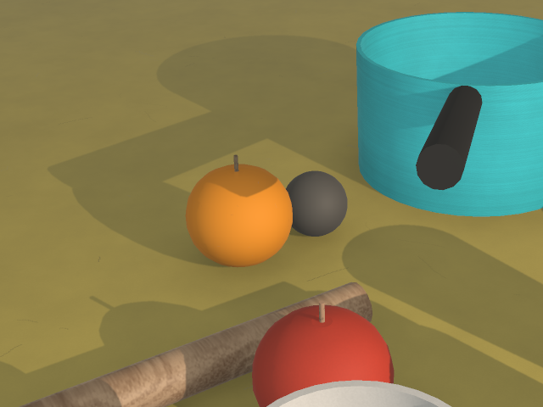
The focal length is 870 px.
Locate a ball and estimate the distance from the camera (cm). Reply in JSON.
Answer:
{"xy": [316, 203], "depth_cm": 54.7}

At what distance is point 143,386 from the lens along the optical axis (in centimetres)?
41.3

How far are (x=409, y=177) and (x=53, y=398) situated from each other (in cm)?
29.4

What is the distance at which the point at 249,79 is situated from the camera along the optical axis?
0.847 meters

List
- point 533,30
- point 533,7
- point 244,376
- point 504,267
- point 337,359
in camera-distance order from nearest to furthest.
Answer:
point 337,359 < point 244,376 < point 504,267 < point 533,30 < point 533,7

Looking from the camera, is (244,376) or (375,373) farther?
(244,376)

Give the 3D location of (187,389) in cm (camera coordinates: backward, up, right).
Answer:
(-42.3, -9.0, -4.1)

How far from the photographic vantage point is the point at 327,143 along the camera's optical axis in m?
0.705

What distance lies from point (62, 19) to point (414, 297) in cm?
69.9

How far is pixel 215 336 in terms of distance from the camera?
1.439ft

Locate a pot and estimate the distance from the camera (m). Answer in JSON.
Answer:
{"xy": [512, 120], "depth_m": 0.553}

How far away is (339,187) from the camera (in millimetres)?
558

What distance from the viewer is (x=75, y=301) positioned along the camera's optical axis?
0.517 metres

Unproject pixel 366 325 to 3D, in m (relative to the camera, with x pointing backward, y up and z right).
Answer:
(-0.392, -0.055, 0.043)

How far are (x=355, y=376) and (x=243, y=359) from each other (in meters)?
0.081

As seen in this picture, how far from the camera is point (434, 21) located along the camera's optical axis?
2.264 ft

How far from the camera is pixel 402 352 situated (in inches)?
18.15

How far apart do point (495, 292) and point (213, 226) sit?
0.170 metres
